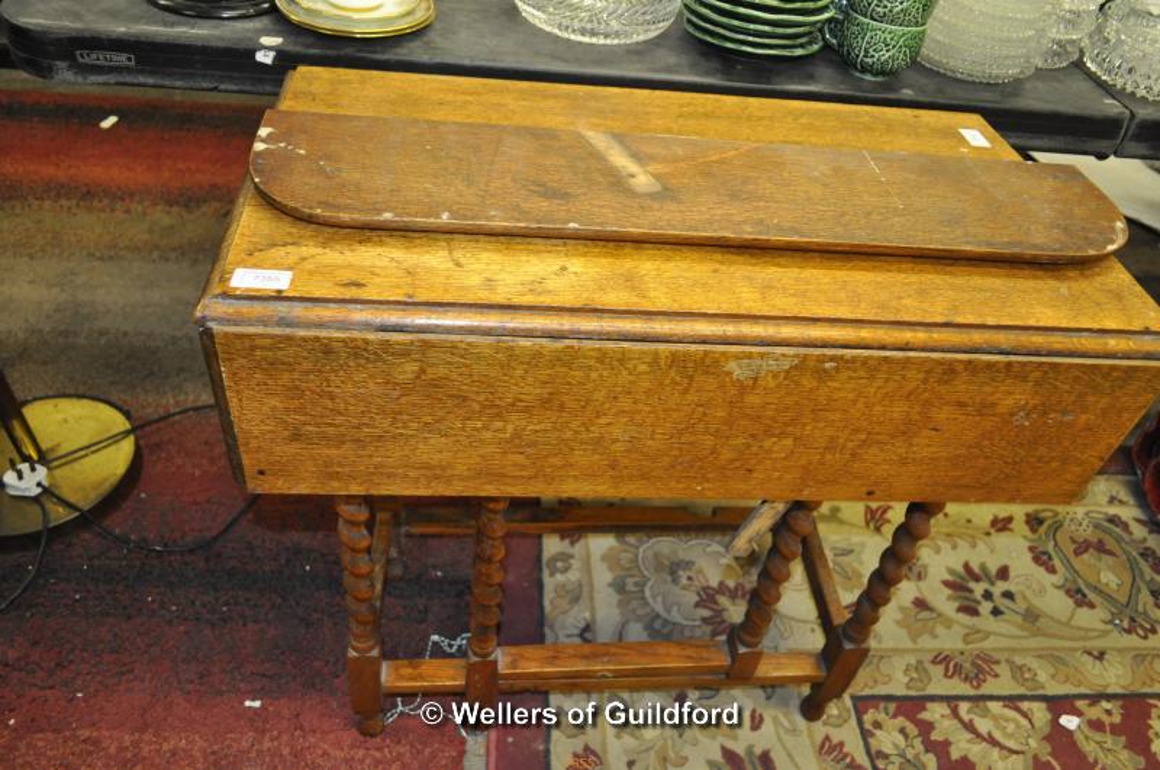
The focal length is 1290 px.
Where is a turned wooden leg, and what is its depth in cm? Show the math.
Pixel: (364, 605)
Edges: (361, 498), (367, 733)
Apparent size = √((367 − 361)² + (733 − 498)²) = 235 px
True size ≈ 33.0 cm
Depth = focal length × true size ÷ apparent size = 1290 × 33.0 ÷ 235 = 181.1 cm
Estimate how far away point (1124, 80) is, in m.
2.059
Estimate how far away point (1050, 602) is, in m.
2.278
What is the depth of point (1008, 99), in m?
1.997
